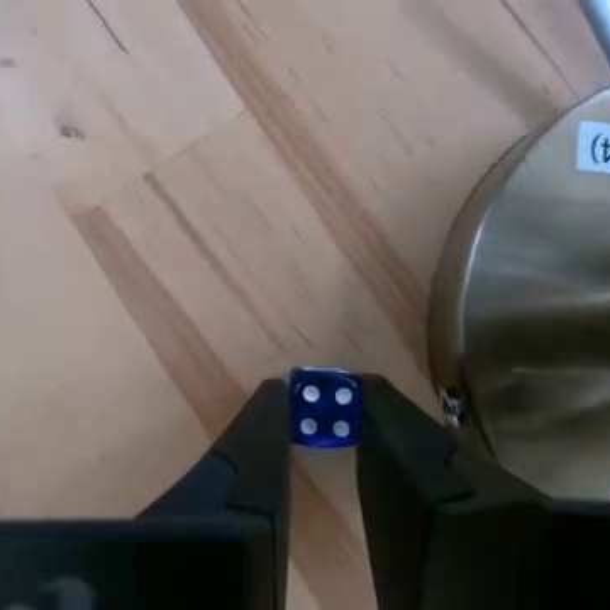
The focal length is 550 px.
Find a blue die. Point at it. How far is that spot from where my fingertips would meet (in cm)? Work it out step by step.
Where the fingertips would meet: at (319, 399), depth ≈ 10.9 cm
Blue die: at (324, 388), depth ≈ 10.0 cm
Forward = object depth − fingertip depth = 10.0 − 10.9 = -0.9 cm
Right of the fingertips ≈ 0.0 cm
Down from the fingertips ≈ -0.3 cm
Straight-line distance = √(forward² + right² + down²) = √((-0.9)² + 0.0² + (-0.3)²) = 0.9 cm
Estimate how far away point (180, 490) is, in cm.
6.4
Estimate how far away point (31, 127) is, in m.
0.11
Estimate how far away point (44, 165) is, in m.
0.11
